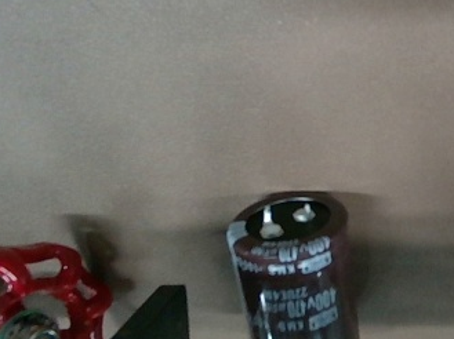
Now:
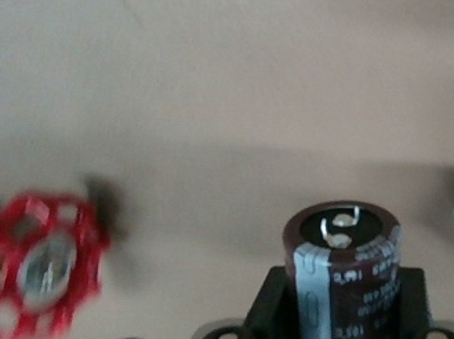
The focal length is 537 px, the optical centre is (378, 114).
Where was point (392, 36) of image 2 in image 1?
out of view
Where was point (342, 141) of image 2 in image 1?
[385, 121]
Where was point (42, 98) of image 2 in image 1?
out of view
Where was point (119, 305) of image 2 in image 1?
out of view
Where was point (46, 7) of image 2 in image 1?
out of view
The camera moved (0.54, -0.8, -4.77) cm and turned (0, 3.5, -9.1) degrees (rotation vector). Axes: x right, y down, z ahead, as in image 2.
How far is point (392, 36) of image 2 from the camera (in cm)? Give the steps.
In image 1: out of view, so can't triangulate
Depth ≈ 17.5 cm
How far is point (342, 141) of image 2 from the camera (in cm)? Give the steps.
In image 1: (385, 121)
Lens distortion: small
Without the rotation = (385, 121) rotated by (0, -3.5, 9.1) degrees = (351, 119)
Shift in y = 119 - 141 = -22 px
Pixels from centre = 119 - 114 = 5 px
Depth = (focal length × move down - pixels from centre × move ahead) / shift = (537 × (-0.8) - 5 × (-4.77)) / (-22) = (-429.6 - (-23.85)) / (-22) = -405.75 / (-22) = 18.4 cm
